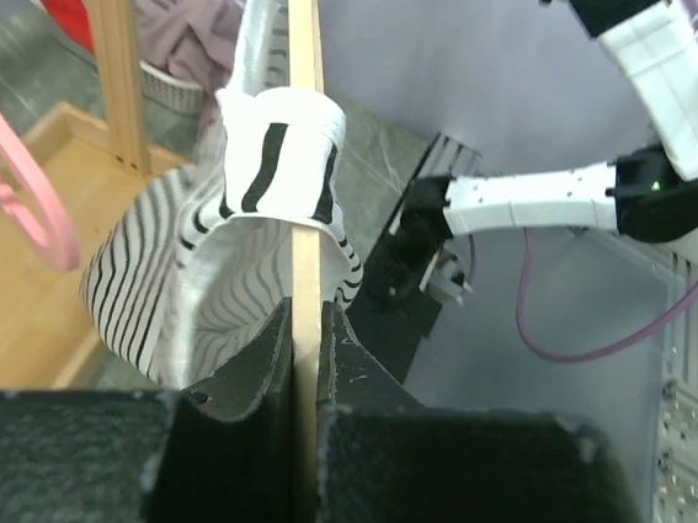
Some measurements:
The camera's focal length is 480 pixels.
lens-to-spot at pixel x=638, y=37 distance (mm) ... 386
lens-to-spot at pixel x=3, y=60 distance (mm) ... 713
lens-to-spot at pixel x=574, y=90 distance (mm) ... 760
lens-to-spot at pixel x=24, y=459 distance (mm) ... 31
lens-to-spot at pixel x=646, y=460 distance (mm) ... 713
